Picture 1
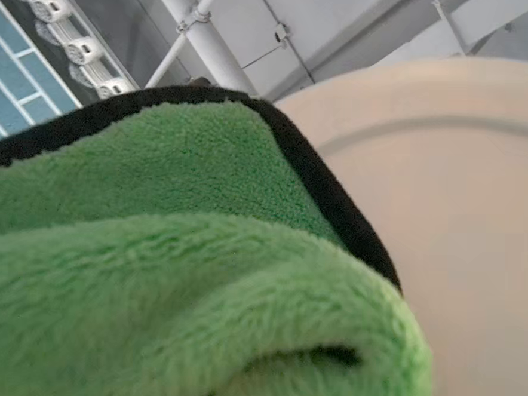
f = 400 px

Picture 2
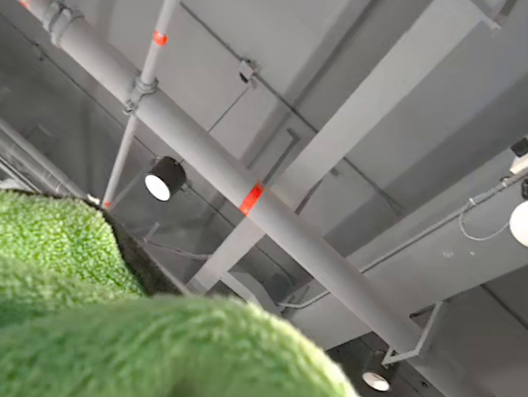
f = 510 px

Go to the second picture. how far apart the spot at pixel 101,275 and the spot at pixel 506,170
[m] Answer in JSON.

{"estimate_m": 2.2}

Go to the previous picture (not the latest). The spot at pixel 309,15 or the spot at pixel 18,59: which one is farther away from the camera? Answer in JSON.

{"estimate": "spot at pixel 309,15"}

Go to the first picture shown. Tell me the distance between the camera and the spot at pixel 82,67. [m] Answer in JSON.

{"estimate_m": 0.8}

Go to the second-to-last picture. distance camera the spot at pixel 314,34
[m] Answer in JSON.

{"estimate_m": 2.5}

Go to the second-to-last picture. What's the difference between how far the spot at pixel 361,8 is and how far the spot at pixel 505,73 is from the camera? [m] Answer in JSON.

{"estimate_m": 2.1}

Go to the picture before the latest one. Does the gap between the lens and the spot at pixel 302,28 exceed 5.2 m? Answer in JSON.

{"estimate": false}

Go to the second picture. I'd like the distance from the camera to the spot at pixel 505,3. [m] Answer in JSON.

{"estimate_m": 1.6}

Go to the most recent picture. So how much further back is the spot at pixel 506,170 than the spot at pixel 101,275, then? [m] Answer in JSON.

{"estimate_m": 2.0}

